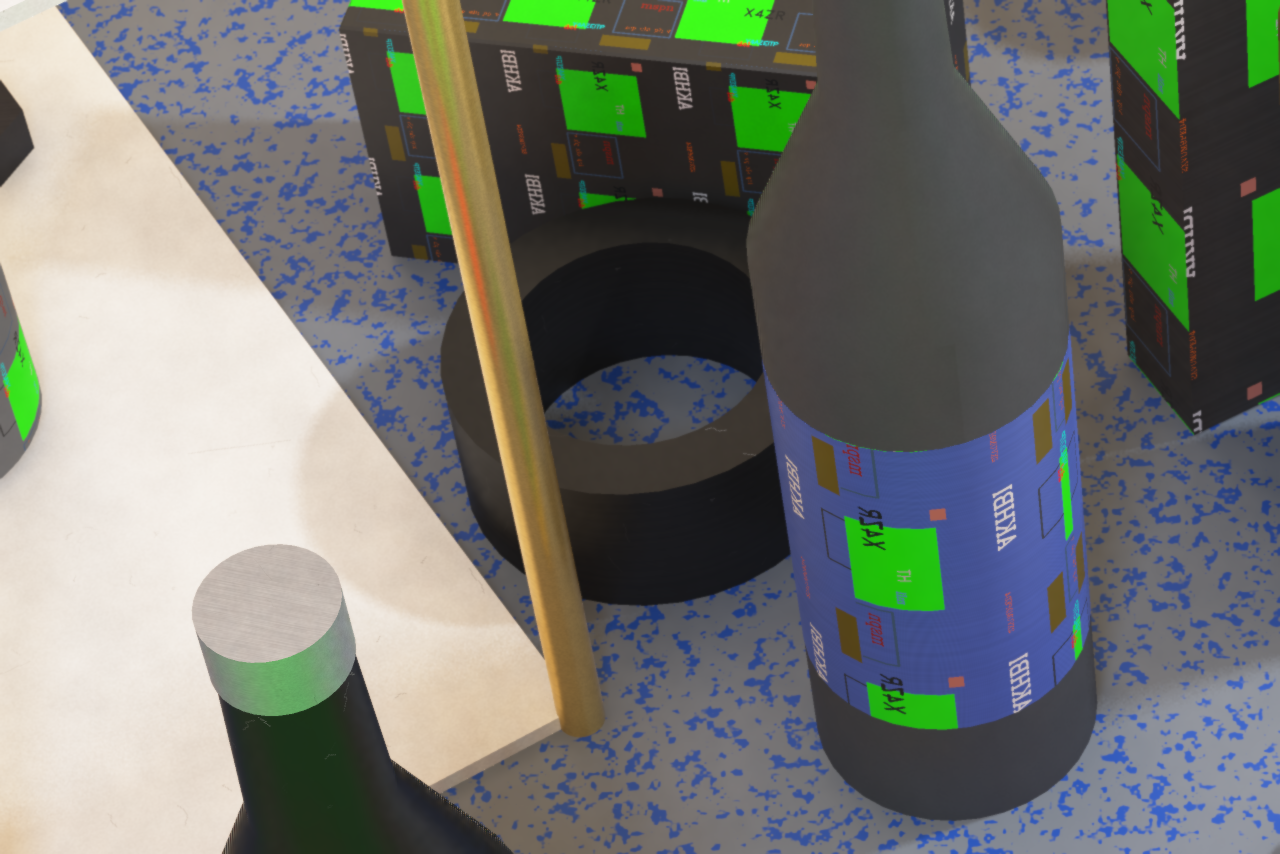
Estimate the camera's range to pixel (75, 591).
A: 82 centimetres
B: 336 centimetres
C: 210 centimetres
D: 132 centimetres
D
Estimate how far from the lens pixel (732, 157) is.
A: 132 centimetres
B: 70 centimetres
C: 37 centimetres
A
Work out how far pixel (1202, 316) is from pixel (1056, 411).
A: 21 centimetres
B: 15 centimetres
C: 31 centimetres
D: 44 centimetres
B
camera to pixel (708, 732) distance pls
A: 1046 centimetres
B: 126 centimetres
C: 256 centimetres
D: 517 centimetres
B
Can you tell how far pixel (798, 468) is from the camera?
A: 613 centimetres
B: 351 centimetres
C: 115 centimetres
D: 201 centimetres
C
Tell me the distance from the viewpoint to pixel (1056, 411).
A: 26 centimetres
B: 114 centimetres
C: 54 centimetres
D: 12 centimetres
B
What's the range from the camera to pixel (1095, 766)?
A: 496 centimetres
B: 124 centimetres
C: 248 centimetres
B
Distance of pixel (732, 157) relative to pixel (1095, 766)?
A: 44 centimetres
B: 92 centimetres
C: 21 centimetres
C
